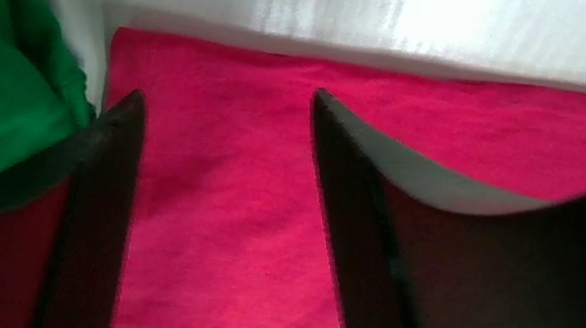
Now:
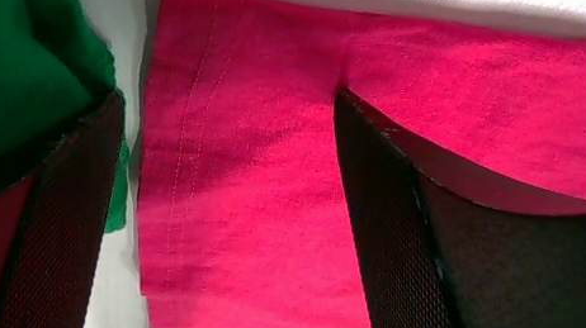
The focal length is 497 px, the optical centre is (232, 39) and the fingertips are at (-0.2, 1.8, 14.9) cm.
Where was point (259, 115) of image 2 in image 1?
[200, 142]
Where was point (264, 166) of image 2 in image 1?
[209, 193]
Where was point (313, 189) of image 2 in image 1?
[254, 218]
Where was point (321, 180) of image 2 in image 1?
[259, 209]
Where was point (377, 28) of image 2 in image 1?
[285, 66]
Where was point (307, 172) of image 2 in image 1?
[247, 201]
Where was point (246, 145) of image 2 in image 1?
[192, 171]
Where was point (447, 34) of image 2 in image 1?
[339, 73]
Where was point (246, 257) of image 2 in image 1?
[199, 292]
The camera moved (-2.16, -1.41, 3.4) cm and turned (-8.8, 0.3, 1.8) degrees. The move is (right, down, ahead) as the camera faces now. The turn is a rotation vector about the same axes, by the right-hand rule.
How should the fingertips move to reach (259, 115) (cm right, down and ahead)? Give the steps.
Match in image 1: (200, 142)
Lens distortion: small
Corrected for the turn = (200, 142) rotated by (8.8, -0.3, -1.8) degrees = (200, 65)
Disparity in x = 200 − 259 = -59 px
Pixels from centre = 200 − 232 = -32 px
Depth = (focal length × move right − pixels from centre × move ahead) ÷ disparity = (497 × (-2.16) − (-32) × 3.4) ÷ (-59) = (-1073.52 − (-108.8)) ÷ (-59) = -964.72 ÷ (-59) = 16.4 cm
Right of the camera = (x − centre x) × depth ÷ focal length = (259 − 232) × 16.4 ÷ 497 = 0.9 cm
Down from the camera = (y − centre y) × depth ÷ focal length = (115 − 39) × 16.4 ÷ 497 = 2.5 cm
From the fingertips = (right, down, depth) − fingertips = (0.9, 2.5, 16.4) − (-0.2, 1.8, 14.9) = (1.1, 0.7, 1.5) cm
Would closing now pinch that exact spot? maybe
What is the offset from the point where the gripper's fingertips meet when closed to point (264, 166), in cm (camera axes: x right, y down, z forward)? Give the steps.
Match in image 1: (209, 193)
Lens distortion: small
Corrected for the turn = (209, 193) rotated by (8.8, -0.3, -1.8) degrees = (211, 113)
Disparity in x = 211 − 264 = -53 px
Pixels from centre = 211 − 232 = -21 px
Depth = (focal length × move right − pixels from centre × move ahead) ÷ disparity = (497 × (-2.16) − (-21) × 3.4) ÷ (-53) = (-1073.52 − (-71.4)) ÷ (-53) = -1002.12 ÷ (-53) = 18.9 cm
Right of the camera = (x − centre x) × depth ÷ focal length = (264 − 232) × 18.9 ÷ 497 = 1.2 cm
Down from the camera = (y − centre y) × depth ÷ focal length = (166 − 39) × 18.9 ÷ 497 = 4.8 cm
From the fingertips = (right, down, depth) − fingertips = (1.2, 4.8, 18.9) − (-0.2, 1.8, 14.9) = (1.4, 3.0, 4.0) cm
Would closing now pinch that exact spot? no
